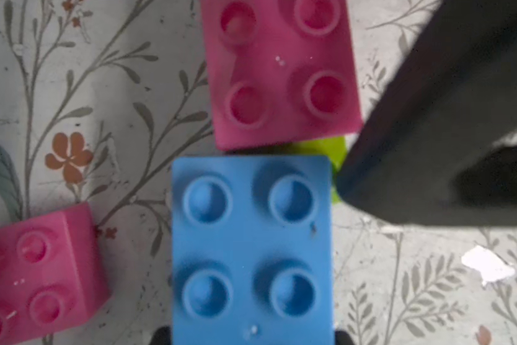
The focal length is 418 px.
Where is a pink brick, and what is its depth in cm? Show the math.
Location: (280, 64)
Opposite edges: (208, 74), (354, 56)
Span in pixels = √((354 − 208)² + (74 − 56)²) = 147 px
Physical span ≈ 3.1 cm
Depth = focal length × physical span / span in pixels = 418 × 3.1 / 147 = 8.8 cm
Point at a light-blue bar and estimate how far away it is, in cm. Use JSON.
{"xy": [250, 291], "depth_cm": 8.1}
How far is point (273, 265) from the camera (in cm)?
8.1
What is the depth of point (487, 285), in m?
0.145
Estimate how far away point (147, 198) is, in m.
0.142
